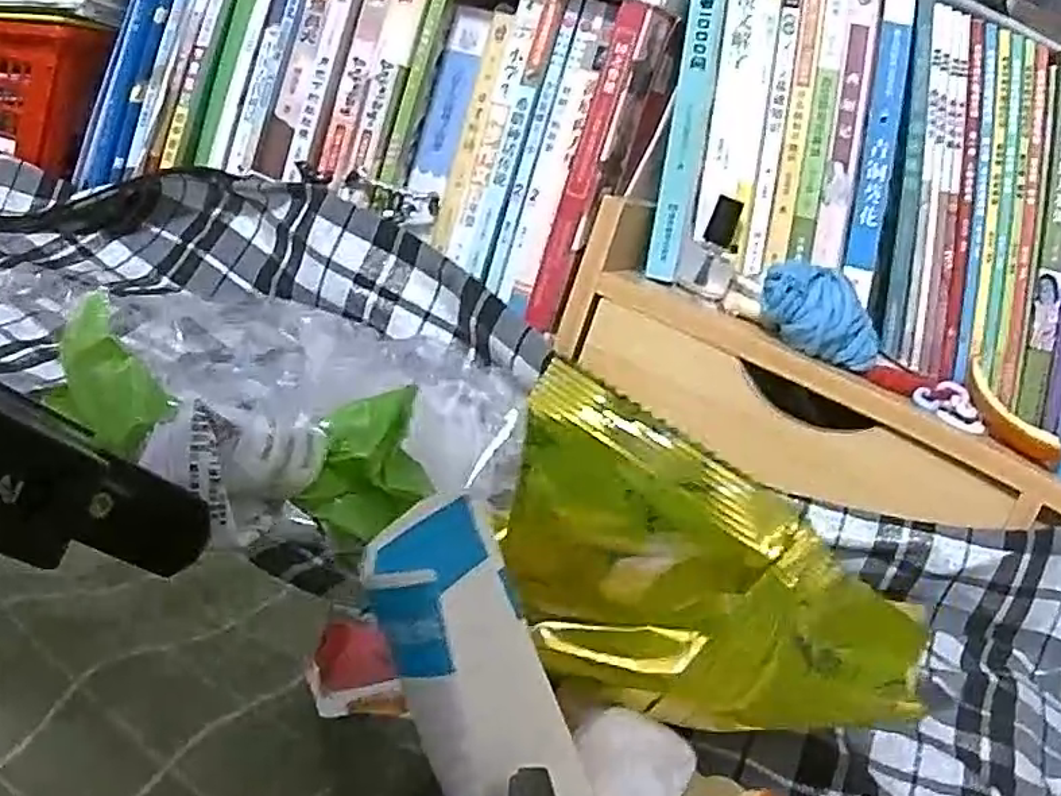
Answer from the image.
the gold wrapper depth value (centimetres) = 20.9
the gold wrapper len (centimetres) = 9.1
